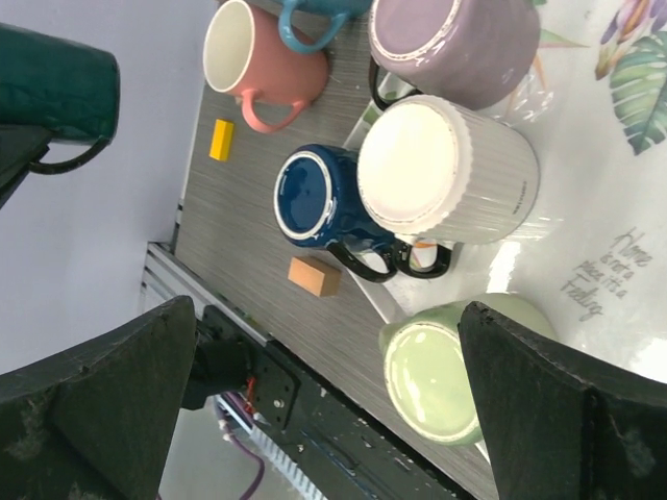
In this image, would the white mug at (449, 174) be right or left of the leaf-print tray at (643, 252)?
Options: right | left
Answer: left
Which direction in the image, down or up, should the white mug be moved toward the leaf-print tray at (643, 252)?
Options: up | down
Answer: down
